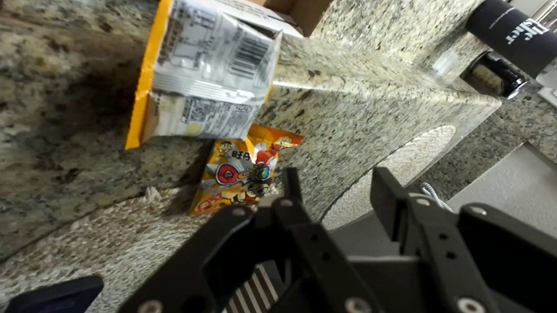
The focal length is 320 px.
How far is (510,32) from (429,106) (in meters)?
0.236

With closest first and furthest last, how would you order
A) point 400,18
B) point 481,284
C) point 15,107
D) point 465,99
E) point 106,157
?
point 481,284 < point 15,107 < point 106,157 < point 400,18 < point 465,99

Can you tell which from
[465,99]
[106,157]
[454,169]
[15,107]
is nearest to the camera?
[15,107]

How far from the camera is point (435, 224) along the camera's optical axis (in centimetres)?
10.5

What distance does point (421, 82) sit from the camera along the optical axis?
1.835ft

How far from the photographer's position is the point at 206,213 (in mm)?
315

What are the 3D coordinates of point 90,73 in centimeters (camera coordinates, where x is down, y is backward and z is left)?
(-4.3, -16.5, 9.8)

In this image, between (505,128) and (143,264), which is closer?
(143,264)

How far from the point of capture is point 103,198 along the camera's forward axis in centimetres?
24.1

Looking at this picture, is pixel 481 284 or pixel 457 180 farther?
pixel 457 180

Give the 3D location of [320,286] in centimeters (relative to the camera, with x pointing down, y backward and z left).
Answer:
(3.0, -7.5, -0.9)

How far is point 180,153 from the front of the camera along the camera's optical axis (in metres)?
0.251

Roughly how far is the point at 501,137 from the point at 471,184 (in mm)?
158

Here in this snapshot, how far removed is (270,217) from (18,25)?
0.483 feet

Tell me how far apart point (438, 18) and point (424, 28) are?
0.097 ft

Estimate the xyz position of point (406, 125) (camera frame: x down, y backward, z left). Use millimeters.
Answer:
(-52, -532, -210)

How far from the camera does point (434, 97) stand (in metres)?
0.509

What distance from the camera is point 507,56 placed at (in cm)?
60.2

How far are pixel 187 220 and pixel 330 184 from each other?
274mm

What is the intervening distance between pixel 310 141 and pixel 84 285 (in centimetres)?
27.0

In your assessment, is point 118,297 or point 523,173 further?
point 523,173

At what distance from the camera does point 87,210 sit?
241 mm

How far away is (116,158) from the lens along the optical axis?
21.7cm
